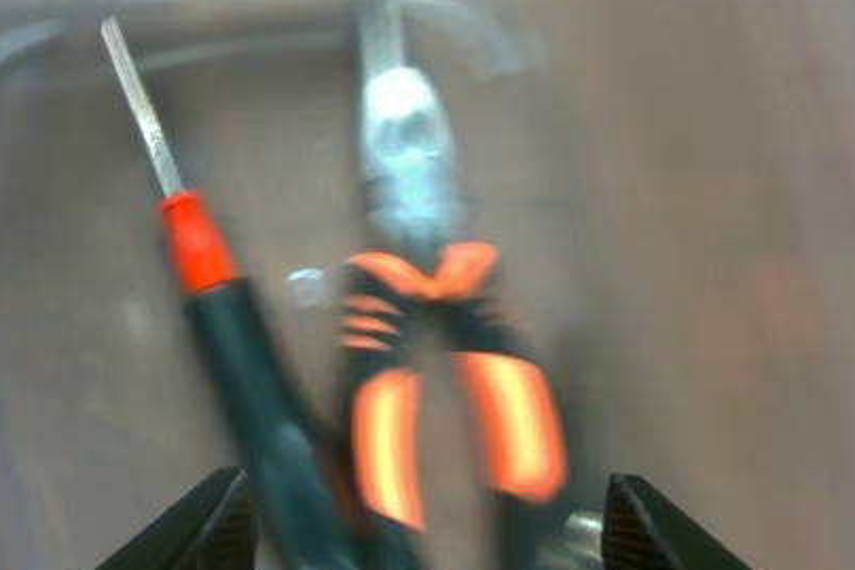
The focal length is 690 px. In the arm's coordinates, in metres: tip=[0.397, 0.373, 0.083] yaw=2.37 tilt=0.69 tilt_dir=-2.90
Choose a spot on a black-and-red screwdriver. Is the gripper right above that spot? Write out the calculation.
Black-and-red screwdriver: pixel (271, 422)
Where the gripper would land: (306, 440)
Gap right in the image ≈ -0.008 m
Gap up in the image ≈ 0.004 m
Image right, in the arm's axes = (cos(yaw), sin(yaw)) = (cos(2.37), sin(2.37)) = (-0.717, 0.697)
Image up, in the arm's axes = (-sin(yaw), cos(yaw)) = (-0.697, -0.717)
Move = gap right × image right + gap up × image up = -0.008 × (-0.717, 0.697) + 0.004 × (-0.697, -0.717) = (0.003, -0.008) m
New position = tip + move = (0.397, 0.373) + (0.003, -0.008) = (0.400, 0.365) m
Length of the move = √(0.003² + (-0.008)²) = 0.009 m
Lined up (within 0.02 m)? 0.009 < 0.02, so yes
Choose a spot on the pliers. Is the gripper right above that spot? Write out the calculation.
Pliers: pixel (422, 278)
Where the gripper would land: (306, 440)
Gap right in the image ≈ 0.032 m
Gap up in the image ≈ 0.040 m
Image right, in the arm's axes = (cos(yaw), sin(yaw)) = (cos(2.37), sin(2.37)) = (-0.717, 0.697)
Image up, in the arm's axes = (-sin(yaw), cos(yaw)) = (-0.697, -0.717)
Move = gap right × image right + gap up × image up = 0.032 × (-0.717, 0.697) + 0.040 × (-0.697, -0.717) = (-0.051, -0.006) m
New position = tip + move = (0.397, 0.373) + (-0.051, -0.006) = (0.346, 0.367) m
Length of the move = √((-0.051)² + (-0.006)²) = 0.051 m
Lined up (within 0.02 m)? 0.051 ≥ 0.02, so no
